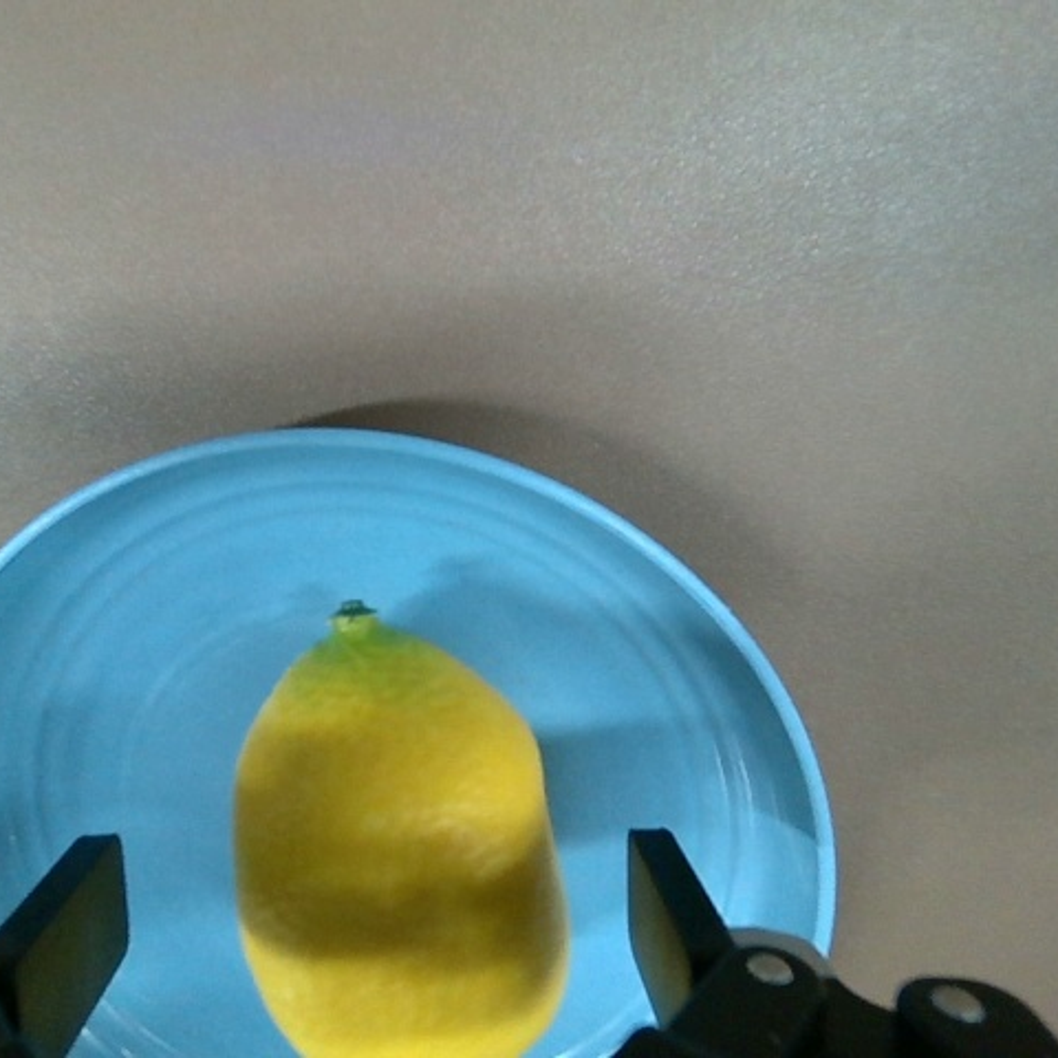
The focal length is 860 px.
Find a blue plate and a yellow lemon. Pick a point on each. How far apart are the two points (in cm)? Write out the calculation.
Blue plate: at (78, 660), depth ≈ 18.7 cm
Yellow lemon: at (397, 849), depth ≈ 13.3 cm
Difference across the image ≈ 7.6 cm
Depth difference = 18.7 − 13.3 = 5.4 cm
Total distance = √(difference across the image² + depth difference²) = √(7.6² + 5.4²) = 9.3 cm
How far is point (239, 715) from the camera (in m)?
0.193
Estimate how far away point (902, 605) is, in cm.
17.8
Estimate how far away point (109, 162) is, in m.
0.170
